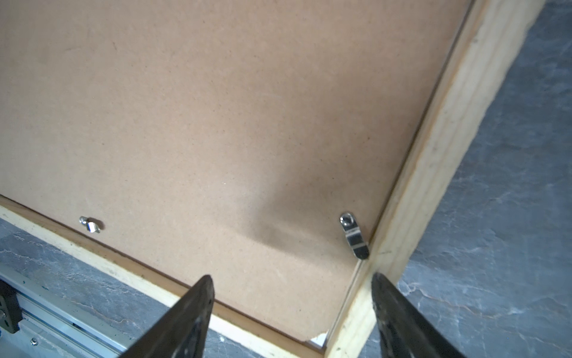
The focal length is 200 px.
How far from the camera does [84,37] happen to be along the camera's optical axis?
12.0 centimetres

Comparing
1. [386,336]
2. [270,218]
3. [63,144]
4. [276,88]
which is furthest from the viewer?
[63,144]

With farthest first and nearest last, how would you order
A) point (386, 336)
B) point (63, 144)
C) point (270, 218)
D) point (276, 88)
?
1. point (63, 144)
2. point (270, 218)
3. point (276, 88)
4. point (386, 336)

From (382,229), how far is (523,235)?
0.06 meters

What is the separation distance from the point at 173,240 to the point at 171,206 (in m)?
0.03

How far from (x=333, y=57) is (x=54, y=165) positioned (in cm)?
22.1

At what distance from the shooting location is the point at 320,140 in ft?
0.33

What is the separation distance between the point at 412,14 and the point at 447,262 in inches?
4.31

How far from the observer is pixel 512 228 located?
92mm

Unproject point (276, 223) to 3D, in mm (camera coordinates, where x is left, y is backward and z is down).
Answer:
(10, -121, 29)

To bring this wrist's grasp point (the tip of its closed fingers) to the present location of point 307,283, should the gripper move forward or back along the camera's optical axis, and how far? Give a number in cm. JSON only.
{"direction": "forward", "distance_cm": 3.2}

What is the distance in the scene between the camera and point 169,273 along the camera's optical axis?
160 mm

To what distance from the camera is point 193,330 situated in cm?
8.2

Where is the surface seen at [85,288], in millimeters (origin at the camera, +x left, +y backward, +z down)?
(220, -214, 116)

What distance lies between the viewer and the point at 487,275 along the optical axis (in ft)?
0.33

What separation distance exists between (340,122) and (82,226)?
0.740ft

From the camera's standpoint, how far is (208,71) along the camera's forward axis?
0.11 meters

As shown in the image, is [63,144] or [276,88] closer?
[276,88]

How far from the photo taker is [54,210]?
0.18 meters

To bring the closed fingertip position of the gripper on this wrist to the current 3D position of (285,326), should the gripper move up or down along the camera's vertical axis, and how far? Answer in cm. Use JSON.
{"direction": "down", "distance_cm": 5.1}

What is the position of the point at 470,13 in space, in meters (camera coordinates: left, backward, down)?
(-0.065, -0.074, -0.054)

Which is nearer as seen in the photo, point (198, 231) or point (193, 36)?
point (193, 36)

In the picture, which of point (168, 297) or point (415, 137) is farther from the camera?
point (168, 297)

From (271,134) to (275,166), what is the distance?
0.02 m

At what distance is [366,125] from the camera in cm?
9.4

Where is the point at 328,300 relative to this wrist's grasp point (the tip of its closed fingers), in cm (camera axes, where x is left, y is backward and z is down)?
(-2.3, -3.1, 2.5)

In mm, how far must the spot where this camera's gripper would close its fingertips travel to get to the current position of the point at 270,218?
38
